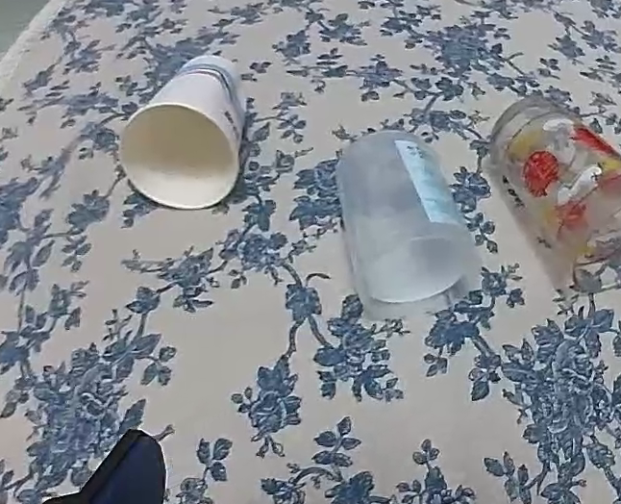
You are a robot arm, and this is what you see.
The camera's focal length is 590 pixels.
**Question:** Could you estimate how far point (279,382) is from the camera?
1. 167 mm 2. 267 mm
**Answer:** 2

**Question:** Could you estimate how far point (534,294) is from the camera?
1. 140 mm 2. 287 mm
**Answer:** 2

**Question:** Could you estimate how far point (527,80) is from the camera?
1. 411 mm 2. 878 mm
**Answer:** 1

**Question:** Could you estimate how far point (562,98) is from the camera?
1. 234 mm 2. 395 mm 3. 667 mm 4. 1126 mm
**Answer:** 2

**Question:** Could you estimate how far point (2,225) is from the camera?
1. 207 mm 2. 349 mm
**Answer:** 2

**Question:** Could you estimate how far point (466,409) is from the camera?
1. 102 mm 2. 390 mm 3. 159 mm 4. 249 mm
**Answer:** 4

